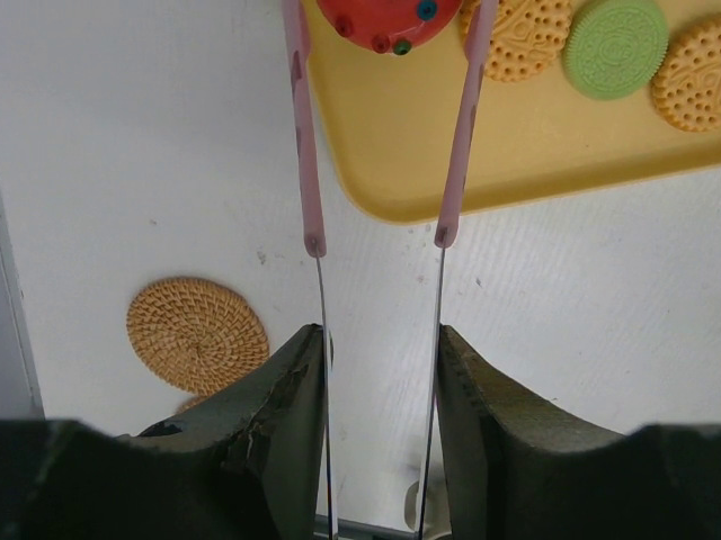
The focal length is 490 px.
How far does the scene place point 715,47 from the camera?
0.21 metres

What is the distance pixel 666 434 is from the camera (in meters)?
0.03

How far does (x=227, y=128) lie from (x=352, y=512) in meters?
0.34

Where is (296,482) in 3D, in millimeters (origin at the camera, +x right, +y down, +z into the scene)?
(-12, 41, 95)

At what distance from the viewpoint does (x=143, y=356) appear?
0.35 meters

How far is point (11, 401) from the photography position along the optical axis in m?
0.40

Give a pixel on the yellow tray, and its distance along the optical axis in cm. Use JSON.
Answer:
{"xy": [534, 146], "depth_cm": 24.7}

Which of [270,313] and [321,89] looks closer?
[321,89]

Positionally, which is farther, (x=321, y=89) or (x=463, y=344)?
(x=321, y=89)

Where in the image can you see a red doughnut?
(389, 12)

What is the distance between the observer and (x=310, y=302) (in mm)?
317

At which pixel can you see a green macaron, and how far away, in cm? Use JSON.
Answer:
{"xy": [613, 30], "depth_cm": 21.1}

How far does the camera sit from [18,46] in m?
0.26

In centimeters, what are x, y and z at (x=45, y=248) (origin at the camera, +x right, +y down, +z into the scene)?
(-20.0, -1.4, 32.0)

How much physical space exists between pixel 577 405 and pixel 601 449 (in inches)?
13.30

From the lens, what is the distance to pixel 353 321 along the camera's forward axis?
0.32 meters

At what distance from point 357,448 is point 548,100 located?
28.6cm

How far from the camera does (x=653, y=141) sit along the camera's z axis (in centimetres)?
23.8

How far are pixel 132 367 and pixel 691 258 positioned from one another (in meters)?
0.38

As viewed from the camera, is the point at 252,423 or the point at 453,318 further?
the point at 453,318
